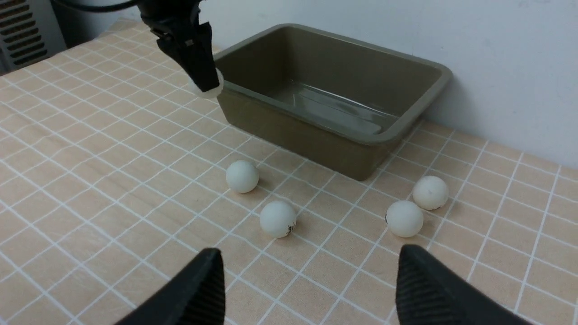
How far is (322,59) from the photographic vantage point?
670mm

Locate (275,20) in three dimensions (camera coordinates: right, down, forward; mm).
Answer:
(-39, -261, 714)

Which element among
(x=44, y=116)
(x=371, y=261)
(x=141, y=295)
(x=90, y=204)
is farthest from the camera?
(x=44, y=116)

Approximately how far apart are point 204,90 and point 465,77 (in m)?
0.357

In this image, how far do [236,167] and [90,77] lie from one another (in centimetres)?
40.6

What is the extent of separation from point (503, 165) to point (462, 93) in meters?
0.117

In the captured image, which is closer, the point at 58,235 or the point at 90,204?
the point at 58,235

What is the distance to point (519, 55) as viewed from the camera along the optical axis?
1.683 feet

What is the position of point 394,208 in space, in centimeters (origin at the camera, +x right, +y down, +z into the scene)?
(10.3, 4.2, 43.8)

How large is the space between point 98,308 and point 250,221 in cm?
17.2

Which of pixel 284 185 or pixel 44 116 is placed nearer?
pixel 284 185

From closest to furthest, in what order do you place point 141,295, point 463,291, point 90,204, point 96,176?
point 463,291, point 141,295, point 90,204, point 96,176

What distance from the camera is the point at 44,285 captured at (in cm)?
40.3

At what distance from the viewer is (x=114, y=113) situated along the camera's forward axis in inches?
25.18

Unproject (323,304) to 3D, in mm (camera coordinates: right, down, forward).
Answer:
(25, 128, 389)

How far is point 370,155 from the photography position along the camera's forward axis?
47.3cm

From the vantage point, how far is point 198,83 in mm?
437

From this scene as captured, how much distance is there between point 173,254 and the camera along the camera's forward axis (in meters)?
0.434

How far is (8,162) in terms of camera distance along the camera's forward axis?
21.52 inches

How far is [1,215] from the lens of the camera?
0.473 meters

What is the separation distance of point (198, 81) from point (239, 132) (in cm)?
17.3

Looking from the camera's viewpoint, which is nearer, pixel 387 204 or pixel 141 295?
pixel 141 295

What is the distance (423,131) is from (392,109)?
6.0 centimetres
